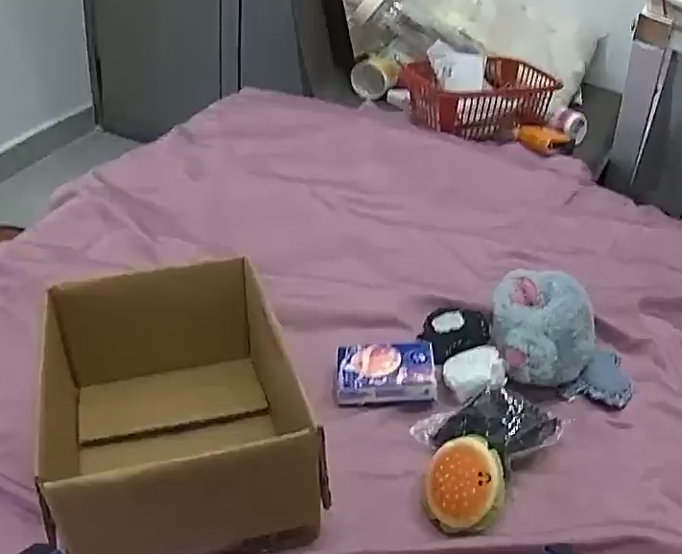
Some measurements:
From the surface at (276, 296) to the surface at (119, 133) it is 149 centimetres.
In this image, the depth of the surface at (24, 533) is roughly 41 centimetres.
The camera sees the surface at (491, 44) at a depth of 110 centimetres.
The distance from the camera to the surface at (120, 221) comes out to 70 centimetres.
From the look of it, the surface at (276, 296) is 61 centimetres from the camera.
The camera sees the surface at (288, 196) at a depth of 76 centimetres.
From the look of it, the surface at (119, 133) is 192 centimetres from the camera.
